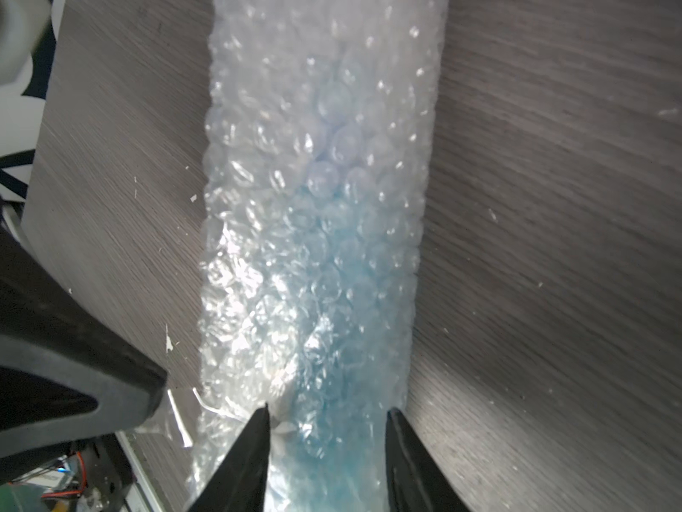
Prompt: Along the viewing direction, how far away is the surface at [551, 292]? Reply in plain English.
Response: From the lens, the surface at [551, 292] is about 4 inches away.

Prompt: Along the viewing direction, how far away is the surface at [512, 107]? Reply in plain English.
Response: From the lens, the surface at [512, 107] is about 4 inches away.

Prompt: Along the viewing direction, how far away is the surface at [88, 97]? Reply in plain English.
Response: From the lens, the surface at [88, 97] is about 11 inches away.

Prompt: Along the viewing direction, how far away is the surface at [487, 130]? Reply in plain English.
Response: From the lens, the surface at [487, 130] is about 5 inches away.

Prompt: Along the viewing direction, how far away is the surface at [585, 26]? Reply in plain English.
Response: From the lens, the surface at [585, 26] is about 4 inches away.

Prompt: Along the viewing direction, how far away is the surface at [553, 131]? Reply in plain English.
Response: From the lens, the surface at [553, 131] is about 4 inches away.

